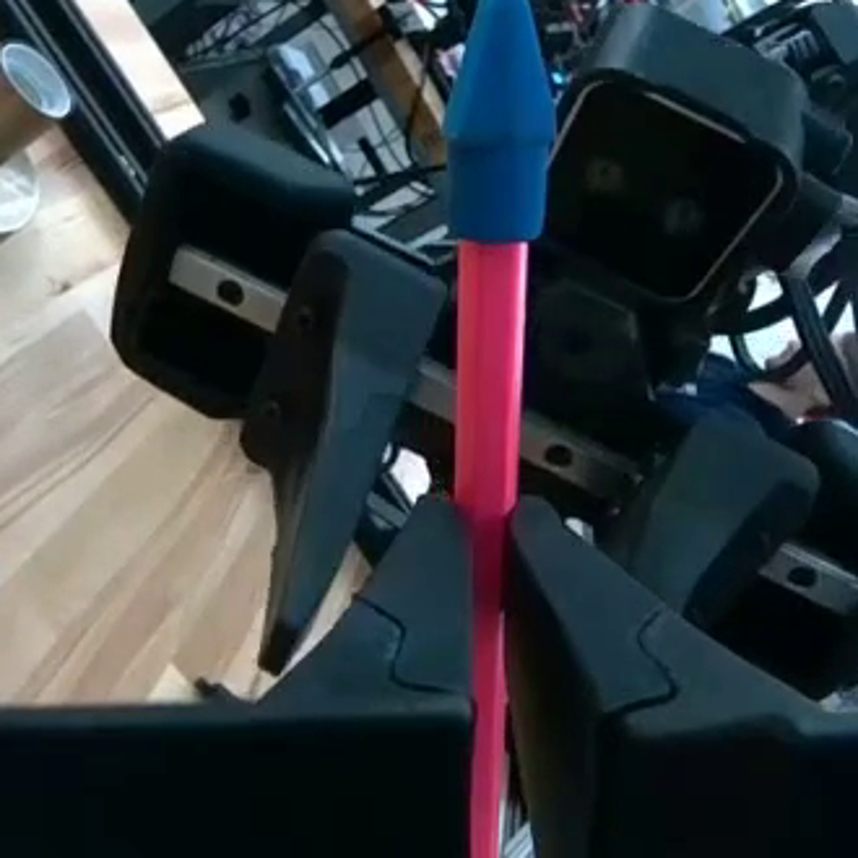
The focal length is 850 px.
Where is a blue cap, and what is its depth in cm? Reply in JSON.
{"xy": [500, 113], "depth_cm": 8.3}
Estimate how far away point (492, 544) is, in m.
0.10
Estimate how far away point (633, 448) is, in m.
0.19
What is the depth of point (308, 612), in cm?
12.7
